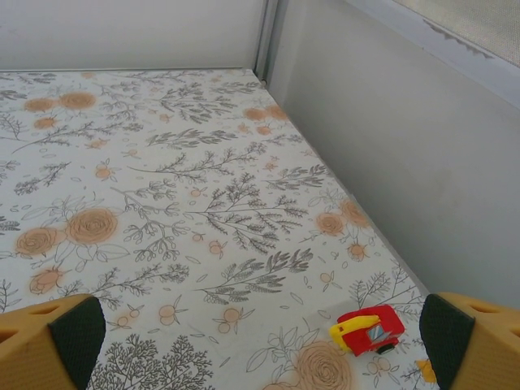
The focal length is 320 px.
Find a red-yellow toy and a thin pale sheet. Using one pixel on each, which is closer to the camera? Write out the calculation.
Red-yellow toy: at (372, 328), depth ≈ 22.3 cm
Thin pale sheet: at (165, 194), depth ≈ 31.5 cm
Comparison: 22.3 < 31.5
Closer to the camera: red-yellow toy
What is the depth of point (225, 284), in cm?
26.0
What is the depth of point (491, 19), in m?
0.293
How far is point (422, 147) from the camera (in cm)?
38.2
